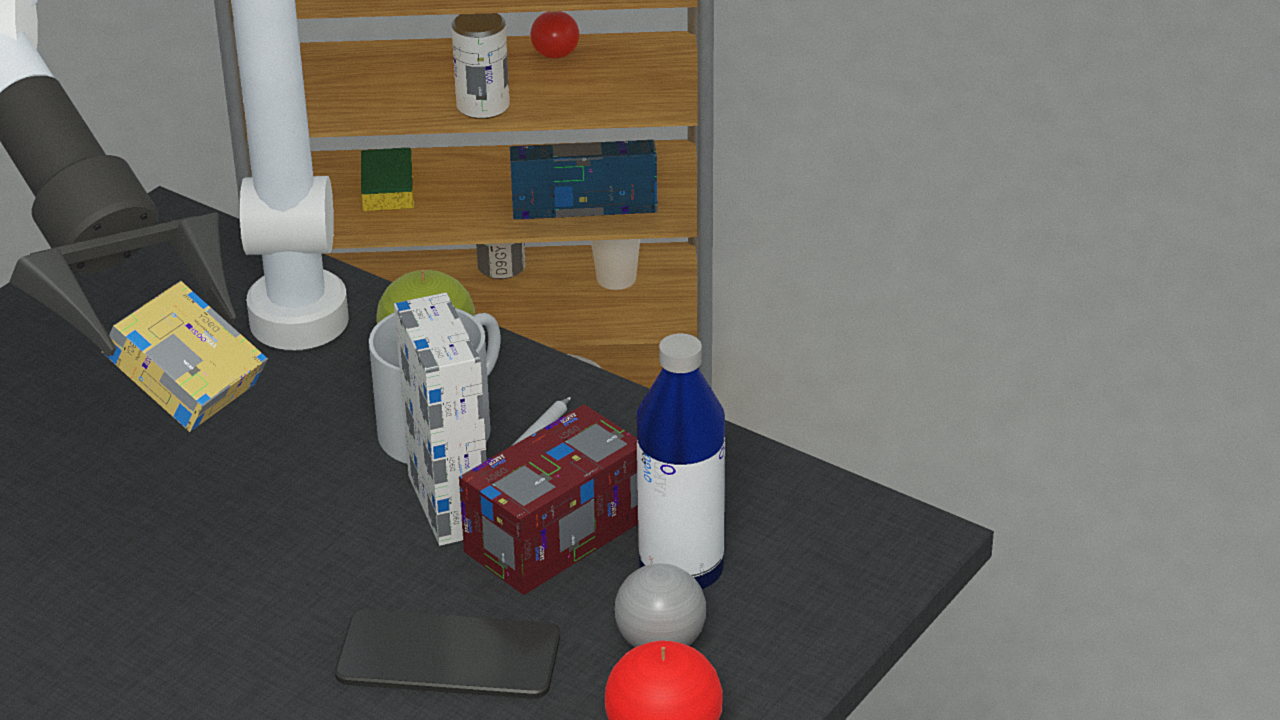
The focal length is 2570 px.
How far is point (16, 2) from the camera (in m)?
1.662
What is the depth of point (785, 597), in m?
1.926
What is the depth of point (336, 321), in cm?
218.6
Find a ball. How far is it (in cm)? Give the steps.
Pixel: (660, 606)
Edge pixels: (615, 606), (705, 603)
Apparent size = √((705 − 615)² + (606 − 603)²) = 90 px
Physical size ≈ 6.5 cm
Distance = focal length × physical size / apparent size = 2570 × 6.5 / 90 = 185.6 cm
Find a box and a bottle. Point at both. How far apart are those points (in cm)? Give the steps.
Box: pixel (550, 499), depth ≈ 190.3 cm
Bottle: pixel (681, 466), depth ≈ 185.9 cm
Gap across the image ≈ 10.0 cm
Depth gap = 190.3 − 185.9 = 4.4 cm
Total distance = √(gap across the image² + depth gap²) = √(10.0² + 4.4²) = 10.9 cm
